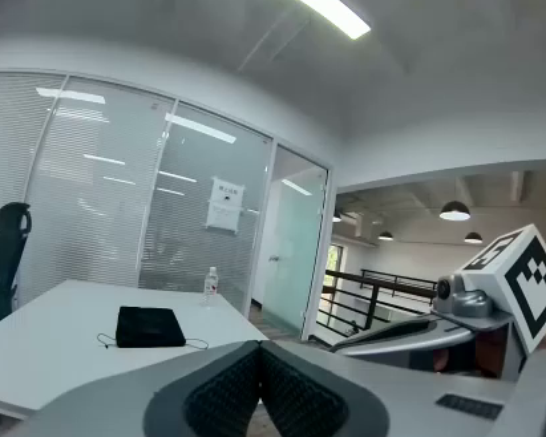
> What's the distance from my viewpoint to the bag located at (150, 327) (m)?
roughly 0.59 m
> Say whether the spot at pixel (314, 168) is located less than 1 m from the camera that shot this.
no
> Distance from camera to the spot at pixel (203, 89) minus distance to the spot at pixel (100, 219): what is it (m)?
roughly 0.55 m
> I'd like the distance from the camera to the spot at pixel (130, 258). I need it in m.
roughly 1.40 m
> Estimate how far from the lens the spot at pixel (233, 57) is. I need it in m.
roughly 2.03 m
